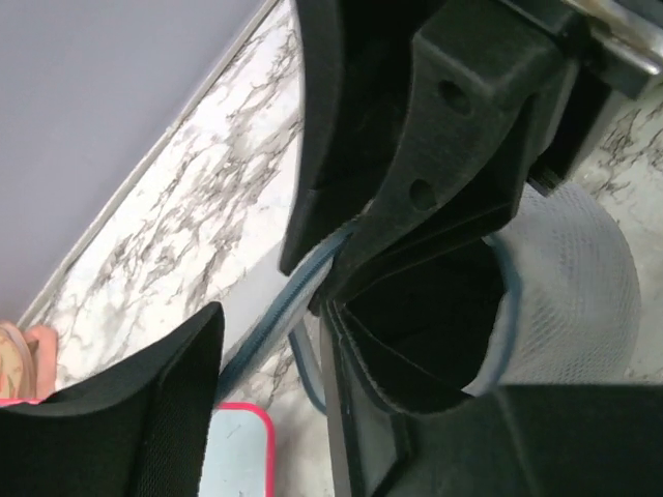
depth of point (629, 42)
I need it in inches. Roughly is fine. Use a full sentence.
The distance between the lens and point (629, 42) is 3 in.
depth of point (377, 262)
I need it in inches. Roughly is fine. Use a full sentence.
The camera sees point (377, 262) at a depth of 6 in.
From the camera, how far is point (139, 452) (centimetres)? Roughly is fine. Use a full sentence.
Point (139, 452) appears at a camera distance of 6 cm.
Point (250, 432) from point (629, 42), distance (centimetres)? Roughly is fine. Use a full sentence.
distance from point (250, 432) to point (629, 42) is roughly 34 cm
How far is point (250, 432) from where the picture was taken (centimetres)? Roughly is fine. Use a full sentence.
Relative to the camera, point (250, 432) sits at a depth of 35 cm.
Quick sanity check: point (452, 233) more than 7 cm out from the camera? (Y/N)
Y
